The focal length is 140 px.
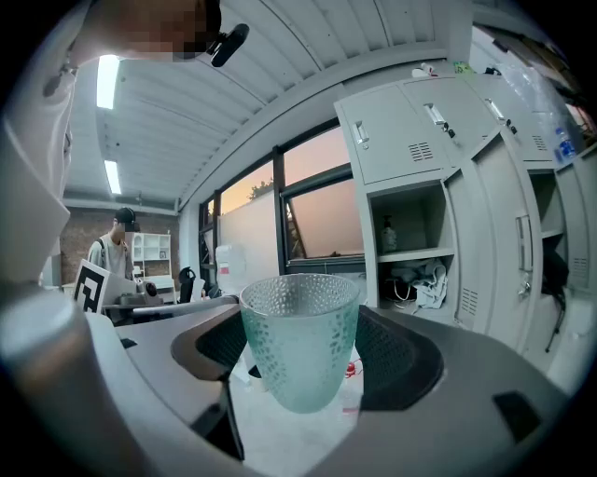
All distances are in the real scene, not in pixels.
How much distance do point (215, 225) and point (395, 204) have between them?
2.80 metres

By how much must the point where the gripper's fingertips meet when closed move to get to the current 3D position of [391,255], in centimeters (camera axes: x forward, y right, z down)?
(31.5, 31.8, 0.7)

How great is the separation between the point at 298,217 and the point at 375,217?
979mm

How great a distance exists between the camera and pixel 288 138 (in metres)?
1.53

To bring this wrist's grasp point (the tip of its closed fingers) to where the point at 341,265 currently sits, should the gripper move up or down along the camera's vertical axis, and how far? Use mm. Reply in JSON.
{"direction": "down", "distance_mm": 175}

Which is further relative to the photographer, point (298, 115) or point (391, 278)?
point (298, 115)

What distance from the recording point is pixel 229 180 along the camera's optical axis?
2.28 metres

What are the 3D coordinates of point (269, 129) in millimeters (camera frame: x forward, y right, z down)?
(1403, -344, -1273)

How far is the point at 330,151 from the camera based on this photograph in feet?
4.35

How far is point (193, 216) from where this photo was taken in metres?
2.89

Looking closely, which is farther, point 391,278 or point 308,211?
point 308,211

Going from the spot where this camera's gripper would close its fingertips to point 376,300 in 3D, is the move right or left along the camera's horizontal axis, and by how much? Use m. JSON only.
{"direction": "right", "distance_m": 0.251}

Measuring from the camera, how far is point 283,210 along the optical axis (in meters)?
1.52

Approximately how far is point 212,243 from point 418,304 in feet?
10.38

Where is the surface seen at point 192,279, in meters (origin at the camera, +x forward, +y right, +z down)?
(1.404, -1.248, 0.486)

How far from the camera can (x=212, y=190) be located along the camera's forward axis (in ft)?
8.39

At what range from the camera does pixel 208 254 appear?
111.41 inches

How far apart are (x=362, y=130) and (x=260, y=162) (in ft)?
5.86

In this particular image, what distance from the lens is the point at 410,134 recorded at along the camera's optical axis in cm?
32.7

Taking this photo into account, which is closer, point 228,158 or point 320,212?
point 320,212

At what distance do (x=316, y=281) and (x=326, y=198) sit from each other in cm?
134.2

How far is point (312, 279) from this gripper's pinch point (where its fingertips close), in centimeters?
2.7

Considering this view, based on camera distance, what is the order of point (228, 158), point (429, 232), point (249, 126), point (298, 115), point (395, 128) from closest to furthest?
point (395, 128)
point (429, 232)
point (298, 115)
point (249, 126)
point (228, 158)

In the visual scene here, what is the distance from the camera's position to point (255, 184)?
1935 mm

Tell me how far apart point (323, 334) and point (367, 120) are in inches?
25.53

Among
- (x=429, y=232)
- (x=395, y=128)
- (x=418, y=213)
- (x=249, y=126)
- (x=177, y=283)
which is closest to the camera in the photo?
(x=395, y=128)

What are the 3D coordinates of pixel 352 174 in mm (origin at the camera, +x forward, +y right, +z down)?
(1145, 477, -563)
